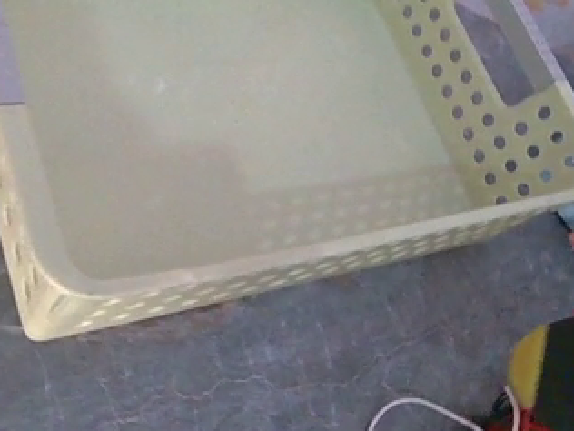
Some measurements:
Operator: How long would a straight line from the green basket @ [217, 80] to the point at [513, 259] be? (Unit: centimetres) Number only.
Robot: 20
Operator: Camera distance of the green basket @ [217, 80]? (Unit: centimetres) Number only.
Robot: 36
Operator: How far does the point at [226, 197] lie from the point of view of this shot? (Unit: centimetres) Number only.
Robot: 33
Operator: Determine whether the point at [553, 244] is positioned at a distance of less than 80 centimeters from the camera. Yes or no?
Robot: yes
Operator: What's the camera's distance to the point at [389, 333]? (Unit: centimetres) Number only.
Robot: 36
